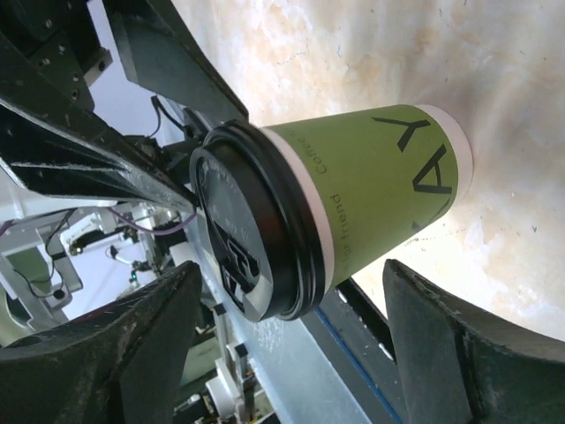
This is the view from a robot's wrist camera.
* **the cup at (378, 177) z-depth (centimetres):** 15.4
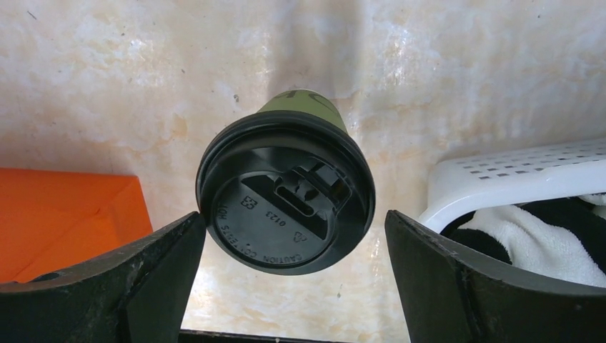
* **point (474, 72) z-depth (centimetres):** 22.0
